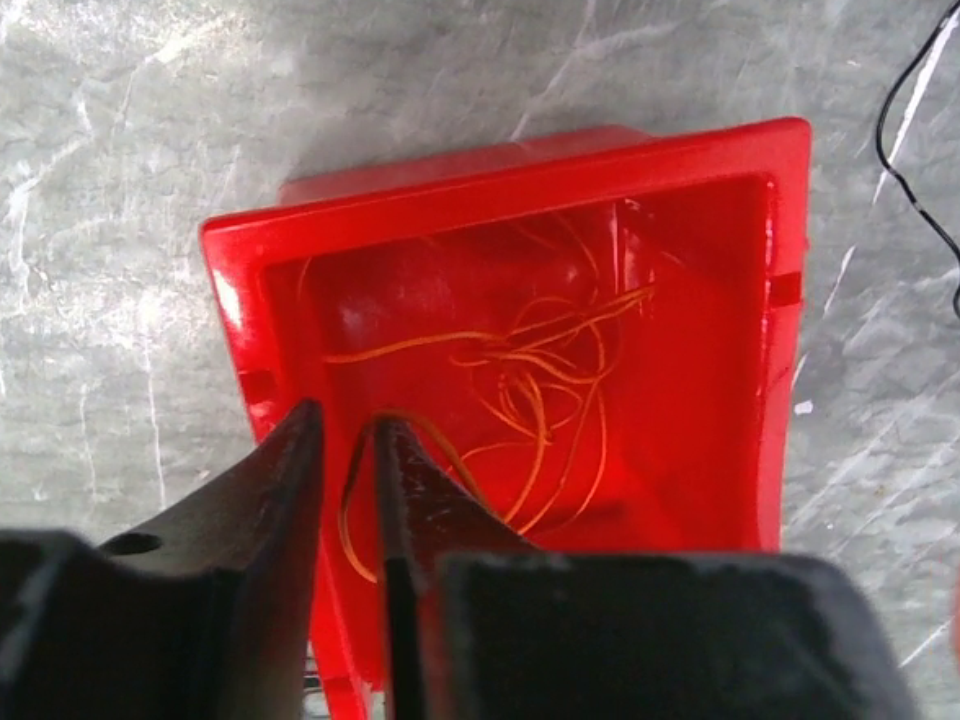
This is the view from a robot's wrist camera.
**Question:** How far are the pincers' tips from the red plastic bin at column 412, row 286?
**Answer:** 7.9 centimetres.

